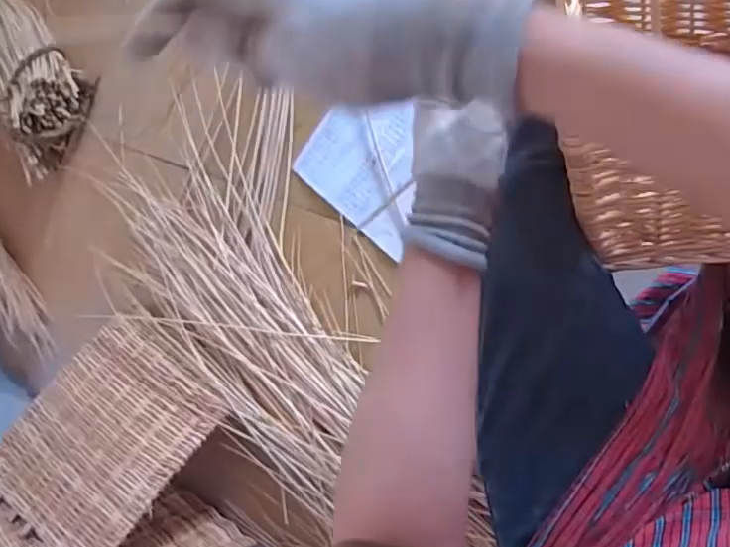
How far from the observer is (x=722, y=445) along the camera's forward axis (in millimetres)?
447

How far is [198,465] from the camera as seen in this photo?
104.9cm

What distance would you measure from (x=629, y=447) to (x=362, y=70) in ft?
1.14

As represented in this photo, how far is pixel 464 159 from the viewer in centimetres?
35.5

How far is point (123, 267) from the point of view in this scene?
110.3 centimetres

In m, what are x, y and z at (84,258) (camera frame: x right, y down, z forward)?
(-0.610, -0.041, 1.210)

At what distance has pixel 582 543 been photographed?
412 mm

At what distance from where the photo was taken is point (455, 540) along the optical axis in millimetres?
365

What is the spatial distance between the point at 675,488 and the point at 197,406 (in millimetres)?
745

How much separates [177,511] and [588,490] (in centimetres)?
80.8

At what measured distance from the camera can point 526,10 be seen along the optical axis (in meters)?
0.20

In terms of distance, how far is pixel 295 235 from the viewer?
3.205 feet

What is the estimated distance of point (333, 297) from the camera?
0.94m

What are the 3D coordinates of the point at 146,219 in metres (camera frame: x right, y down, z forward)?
(-0.418, -0.103, 1.097)

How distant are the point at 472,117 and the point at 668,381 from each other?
10.91 inches

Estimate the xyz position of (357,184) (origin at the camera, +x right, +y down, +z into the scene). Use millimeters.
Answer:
(-14, -133, 927)
